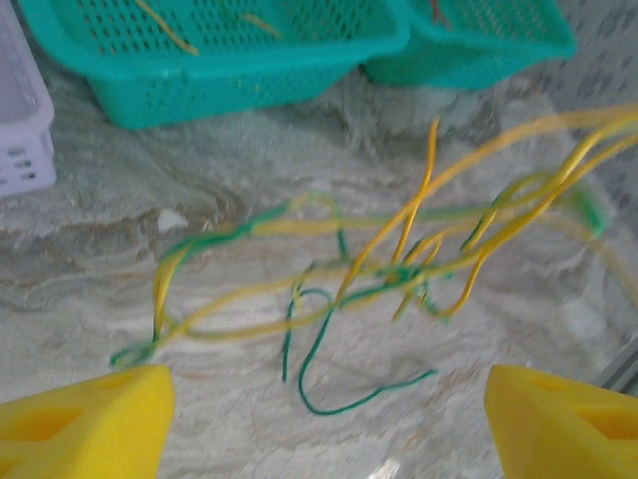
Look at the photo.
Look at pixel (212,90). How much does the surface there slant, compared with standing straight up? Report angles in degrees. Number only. 15
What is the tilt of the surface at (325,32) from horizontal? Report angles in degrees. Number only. 77
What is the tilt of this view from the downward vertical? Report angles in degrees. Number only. 32
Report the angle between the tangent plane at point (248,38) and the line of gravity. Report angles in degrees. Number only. 89
